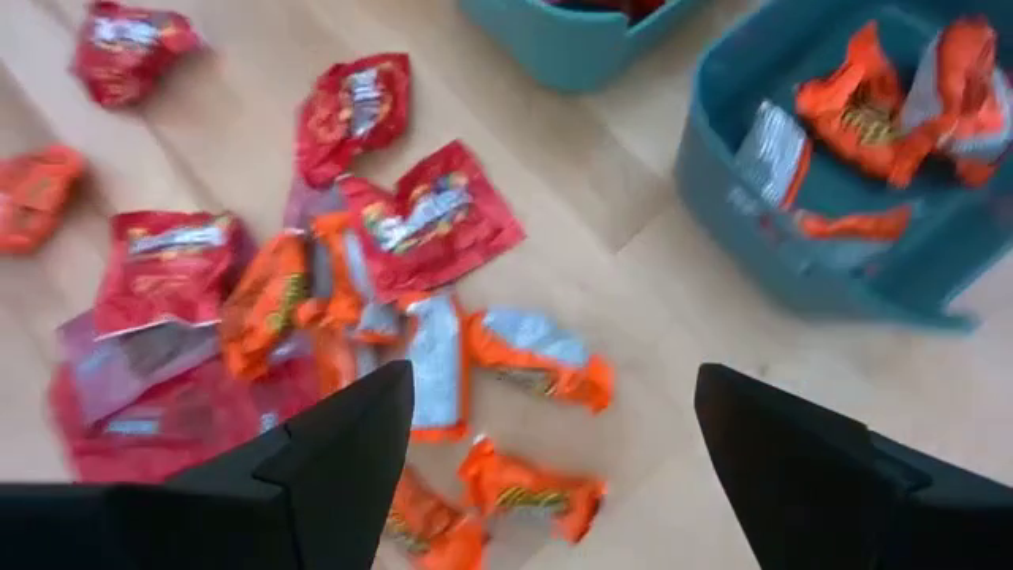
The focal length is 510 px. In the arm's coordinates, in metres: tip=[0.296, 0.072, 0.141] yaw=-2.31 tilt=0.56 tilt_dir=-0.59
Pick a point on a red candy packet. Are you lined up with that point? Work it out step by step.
Red candy packet: at (353, 113)
Going straight down, the gripper lands at: (558, 381)
Error right in the image ≈ -0.105 m
Error up in the image ≈ 0.141 m
Image right, in the arm's axes = (cos(yaw), sin(yaw)) = (cos(-2.31), sin(-2.31)) = (-0.674, -0.739)
Image up, in the arm's axes = (-sin(yaw), cos(yaw)) = (0.739, -0.674)
Move = error right * image right + error up * image up = -0.105 * (-0.674, -0.739) + 0.141 * (0.739, -0.674) = (0.175, -0.017) m
Goal = tip + move = (0.296, 0.072) + (0.175, -0.017) = (0.471, 0.055) m
Length of the move = sqrt(0.175^2 + (-0.017)^2) = 0.176 m
Lined up (within 0.02 m)? 0.176 >= 0.02, so no
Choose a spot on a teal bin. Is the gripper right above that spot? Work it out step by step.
Teal bin: at (782, 48)
Going straight down, the gripper lands at: (558, 381)
Error right in the image ≈ 0.114 m
Error up in the image ≈ 0.162 m
Image right, in the arm's axes = (cos(yaw), sin(yaw)) = (cos(-2.31), sin(-2.31)) = (-0.674, -0.739)
Image up, in the arm's axes = (-sin(yaw), cos(yaw)) = (0.739, -0.674)
Move = error right * image right + error up * image up = 0.114 * (-0.674, -0.739) + 0.162 * (0.739, -0.674) = (0.043, -0.193) m
Goal = tip + move = (0.296, 0.072) + (0.043, -0.193) = (0.339, -0.121) m
Length of the move = sqrt(0.043^2 + (-0.193)^2) = 0.198 m
Lined up (within 0.02 m)? 0.198 >= 0.02, so no
